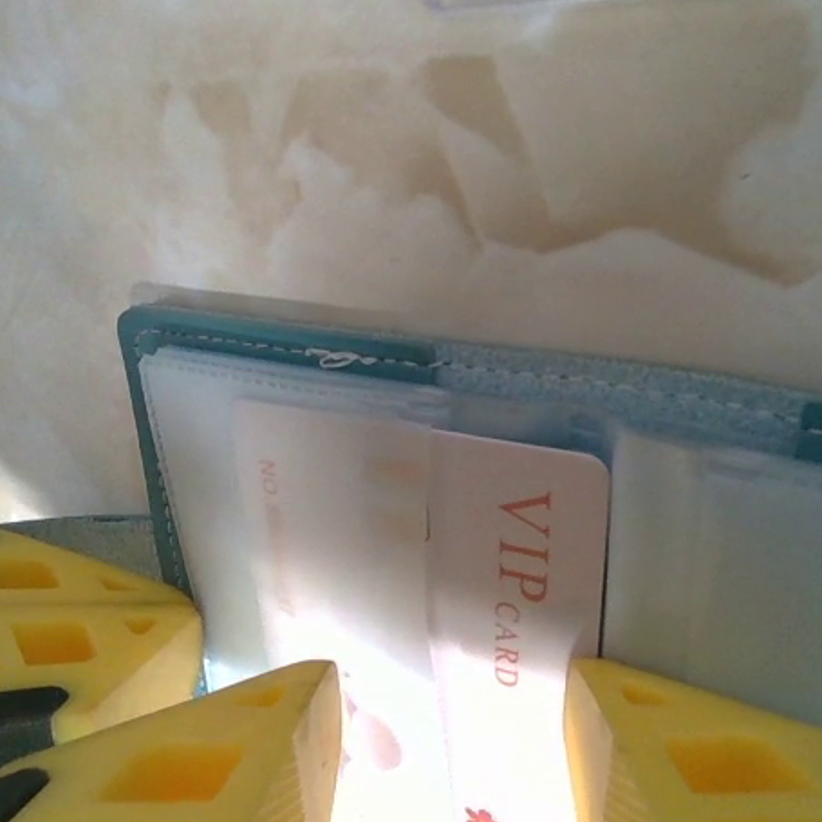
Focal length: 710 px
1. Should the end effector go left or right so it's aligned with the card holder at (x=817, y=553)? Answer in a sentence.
It's right for the card holder at (x=817, y=553).
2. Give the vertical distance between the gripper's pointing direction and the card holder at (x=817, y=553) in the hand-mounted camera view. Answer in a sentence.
Shift 3 centimeters up to line up.
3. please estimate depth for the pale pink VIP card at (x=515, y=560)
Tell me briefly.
About 9 centimeters from the camera.
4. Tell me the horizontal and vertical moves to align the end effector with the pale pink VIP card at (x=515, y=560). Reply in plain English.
1 centimeter to the right and 2 centimeters up in the gripper's own frame.
